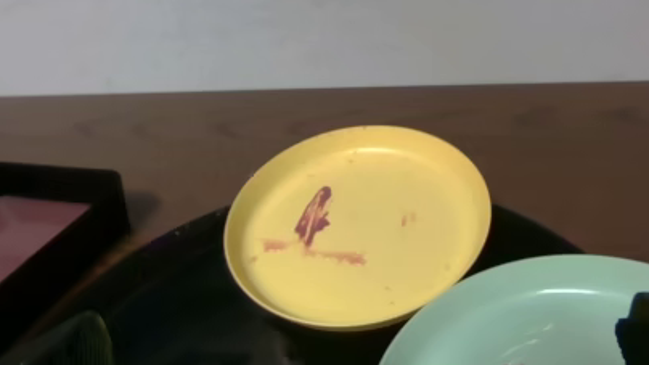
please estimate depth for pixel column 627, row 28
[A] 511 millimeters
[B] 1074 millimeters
A
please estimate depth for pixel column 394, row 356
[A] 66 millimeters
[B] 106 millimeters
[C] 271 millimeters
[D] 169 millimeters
C
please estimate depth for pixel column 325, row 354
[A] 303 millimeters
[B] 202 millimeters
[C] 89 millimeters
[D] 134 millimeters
A
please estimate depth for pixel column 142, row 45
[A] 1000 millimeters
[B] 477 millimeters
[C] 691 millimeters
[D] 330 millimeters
C
